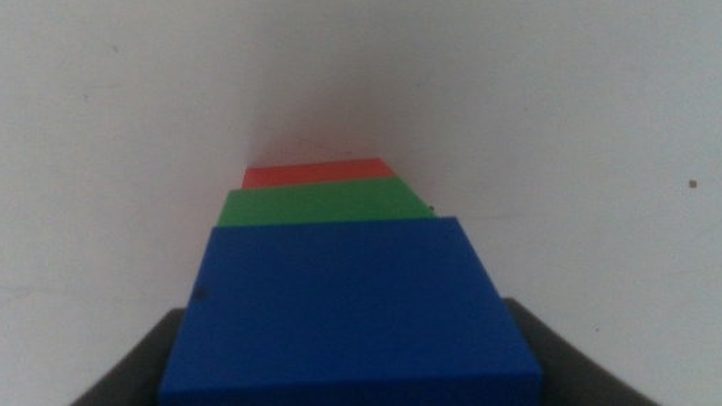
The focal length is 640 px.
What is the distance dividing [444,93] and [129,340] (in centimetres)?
14.4

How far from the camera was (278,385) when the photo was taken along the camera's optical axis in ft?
0.299

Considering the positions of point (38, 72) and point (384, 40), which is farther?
point (384, 40)

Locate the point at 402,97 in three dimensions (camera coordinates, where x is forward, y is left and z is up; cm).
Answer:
(23.0, -1.5, 3.8)

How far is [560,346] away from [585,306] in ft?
0.552

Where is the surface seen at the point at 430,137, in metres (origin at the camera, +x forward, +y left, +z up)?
(0.234, -0.025, 0.024)

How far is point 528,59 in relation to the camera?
0.236m

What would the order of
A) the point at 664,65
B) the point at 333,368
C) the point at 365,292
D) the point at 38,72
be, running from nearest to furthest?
the point at 333,368
the point at 365,292
the point at 38,72
the point at 664,65

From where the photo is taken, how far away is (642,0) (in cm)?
23.9

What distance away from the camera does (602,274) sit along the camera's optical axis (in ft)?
0.836

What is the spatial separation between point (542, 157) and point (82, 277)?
0.171 m

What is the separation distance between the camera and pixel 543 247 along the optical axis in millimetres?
249

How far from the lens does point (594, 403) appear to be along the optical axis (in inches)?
3.25

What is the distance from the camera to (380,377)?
95 millimetres

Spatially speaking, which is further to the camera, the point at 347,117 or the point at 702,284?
the point at 702,284

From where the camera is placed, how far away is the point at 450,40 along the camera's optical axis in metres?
0.229

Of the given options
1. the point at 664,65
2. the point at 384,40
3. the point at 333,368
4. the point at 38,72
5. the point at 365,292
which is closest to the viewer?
the point at 333,368

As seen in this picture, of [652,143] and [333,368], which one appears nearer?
[333,368]

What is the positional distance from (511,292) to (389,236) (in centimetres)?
11.9

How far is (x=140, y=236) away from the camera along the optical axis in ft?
0.716

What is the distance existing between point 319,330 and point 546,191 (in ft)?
0.527

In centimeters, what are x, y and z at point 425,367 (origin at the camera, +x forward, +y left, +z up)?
(9.8, -1.0, -2.5)

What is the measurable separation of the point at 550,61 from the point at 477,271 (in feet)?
0.443
